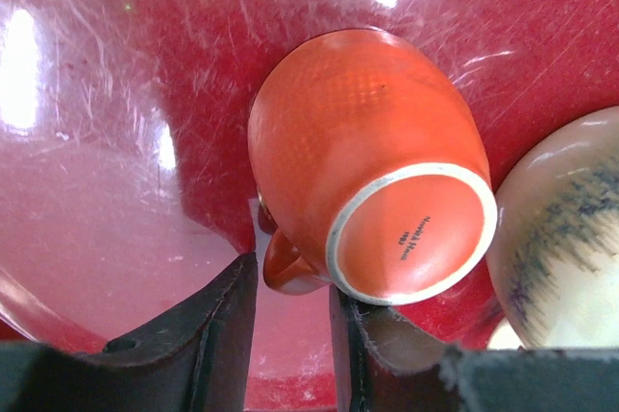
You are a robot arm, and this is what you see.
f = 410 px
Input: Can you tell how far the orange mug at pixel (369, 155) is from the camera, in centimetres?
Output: 8.3 cm.
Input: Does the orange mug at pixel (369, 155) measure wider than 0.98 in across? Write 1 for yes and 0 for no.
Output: 1
